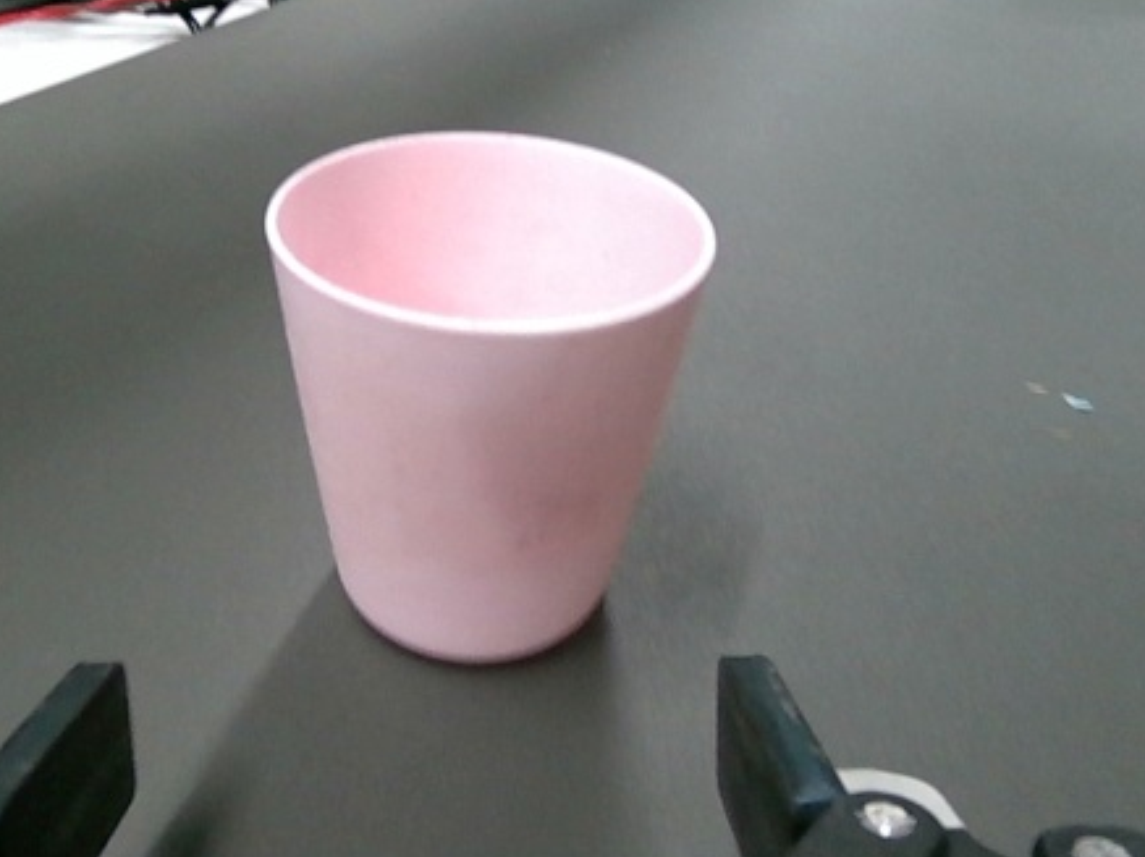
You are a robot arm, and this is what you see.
1. How much is the width of the pink cup located at column 488, row 286? [inches] Just the number.
2.5
2. Need the pink cup located at column 488, row 286's length. [inches] Just the number.
3.9
